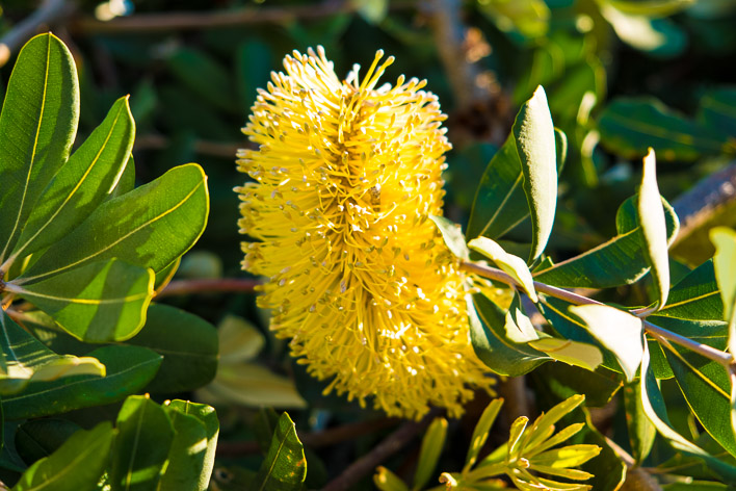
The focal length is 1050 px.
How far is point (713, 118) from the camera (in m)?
0.55
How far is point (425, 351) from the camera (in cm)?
37.8
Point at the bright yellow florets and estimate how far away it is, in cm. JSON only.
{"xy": [359, 235], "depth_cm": 37.0}
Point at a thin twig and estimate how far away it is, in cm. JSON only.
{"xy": [585, 300], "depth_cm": 34.6}
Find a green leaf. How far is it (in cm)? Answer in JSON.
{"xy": [135, 226], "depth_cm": 33.4}
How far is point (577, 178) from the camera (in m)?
0.52
